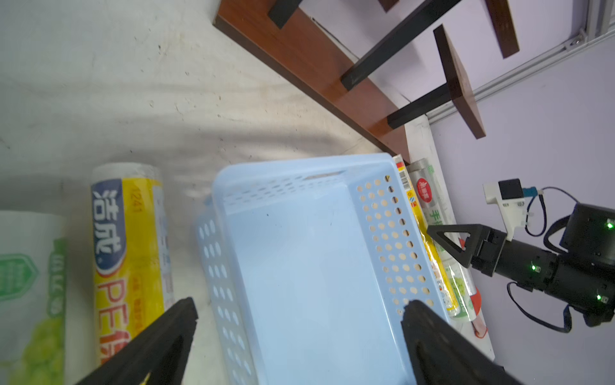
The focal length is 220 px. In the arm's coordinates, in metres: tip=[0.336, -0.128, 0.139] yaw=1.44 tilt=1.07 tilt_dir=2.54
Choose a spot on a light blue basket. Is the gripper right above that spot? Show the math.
Light blue basket: at (317, 266)
Where the gripper would land: (210, 306)
Offset right in the image ≈ 0.121 m
Offset up in the image ≈ 0.038 m
Image right, in the arm's axes = (cos(yaw), sin(yaw)) = (cos(1.44), sin(1.44)) = (0.130, 0.991)
Image up, in the arm's axes = (-sin(yaw), cos(yaw)) = (-0.991, 0.130)
Move = offset right × image right + offset up × image up = 0.121 × (0.130, 0.991) + 0.038 × (-0.991, 0.130) = (-0.022, 0.125) m
Target = tip + move = (0.336, -0.128) + (-0.022, 0.125) = (0.314, -0.003) m
Length of the move = √((-0.022)² + 0.125²) = 0.127 m
Lined up (within 0.02 m)? 0.127 ≥ 0.02, so no
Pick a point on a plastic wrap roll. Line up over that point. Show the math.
Plastic wrap roll: at (133, 285)
Where the gripper would land: (210, 306)
Offset right in the image ≈ -0.058 m
Offset up in the image ≈ 0.013 m
Image right, in the arm's axes = (cos(yaw), sin(yaw)) = (cos(1.44), sin(1.44)) = (0.130, 0.991)
Image up, in the arm's axes = (-sin(yaw), cos(yaw)) = (-0.991, 0.130)
Move = offset right × image right + offset up × image up = -0.058 × (0.130, 0.991) + 0.013 × (-0.991, 0.130) = (-0.020, -0.056) m
Target = tip + move = (0.336, -0.128) + (-0.020, -0.056) = (0.316, -0.184) m
Length of the move = √((-0.020)² + (-0.056)²) = 0.059 m
Already lined up (within 0.02 m)? 0.059 ≥ 0.02, so no
